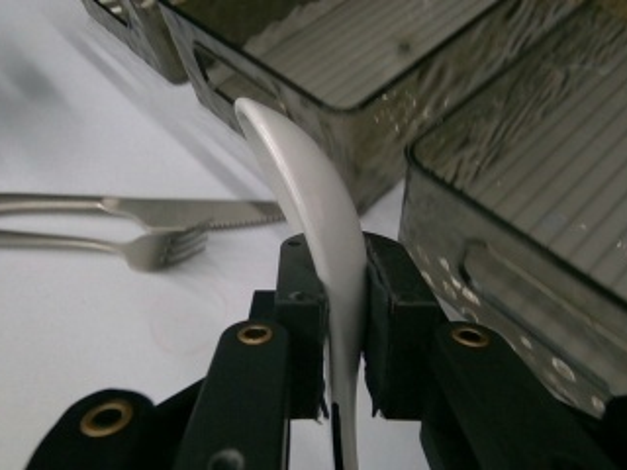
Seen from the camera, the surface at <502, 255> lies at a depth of 0.144 m.
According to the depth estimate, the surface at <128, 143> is 0.276 m from the camera.
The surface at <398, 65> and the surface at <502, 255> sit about 0.182 m from each other.
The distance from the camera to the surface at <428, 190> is 0.152 m.
